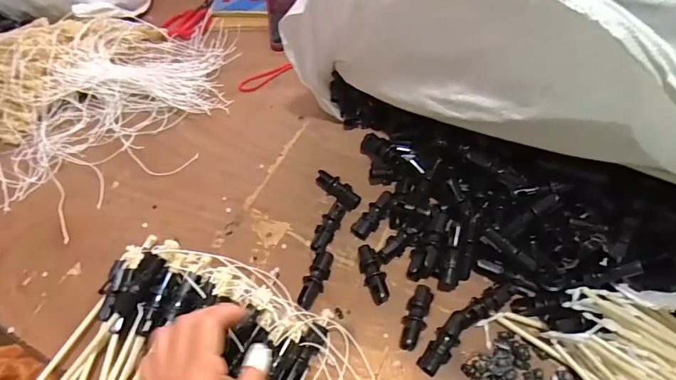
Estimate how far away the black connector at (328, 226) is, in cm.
52.2
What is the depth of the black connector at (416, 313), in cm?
45.1
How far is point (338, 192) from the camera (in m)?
0.542
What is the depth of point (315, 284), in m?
0.475
